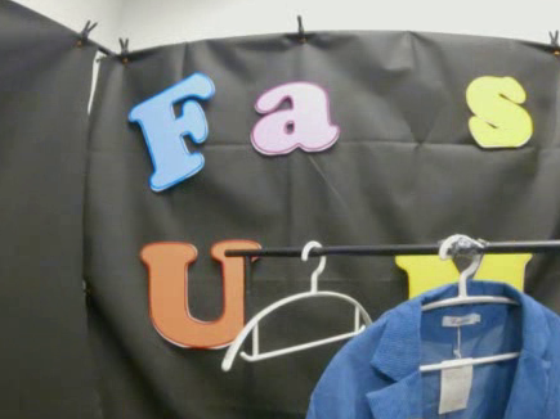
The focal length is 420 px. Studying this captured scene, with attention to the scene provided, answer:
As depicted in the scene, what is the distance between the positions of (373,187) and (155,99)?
24.90 inches

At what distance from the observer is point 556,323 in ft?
1.411

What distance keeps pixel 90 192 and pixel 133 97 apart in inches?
12.94

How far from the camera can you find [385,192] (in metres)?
0.935

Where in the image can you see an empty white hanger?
(301, 328)

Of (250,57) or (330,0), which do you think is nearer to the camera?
(250,57)

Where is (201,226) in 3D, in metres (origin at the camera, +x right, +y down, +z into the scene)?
(-0.191, 0.045, 0.985)

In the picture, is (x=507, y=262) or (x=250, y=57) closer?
(x=507, y=262)

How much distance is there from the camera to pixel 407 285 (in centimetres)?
88.7

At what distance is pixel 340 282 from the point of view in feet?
2.978

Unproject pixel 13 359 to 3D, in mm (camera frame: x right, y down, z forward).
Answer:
(-578, 338, 688)

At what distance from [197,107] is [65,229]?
1.576 ft

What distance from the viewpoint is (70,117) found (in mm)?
952

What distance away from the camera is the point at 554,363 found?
0.411m

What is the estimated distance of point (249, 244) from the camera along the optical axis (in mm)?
962

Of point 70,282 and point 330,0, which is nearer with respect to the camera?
point 70,282

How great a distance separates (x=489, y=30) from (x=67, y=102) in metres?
1.219

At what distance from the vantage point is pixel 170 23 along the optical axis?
64.07 inches
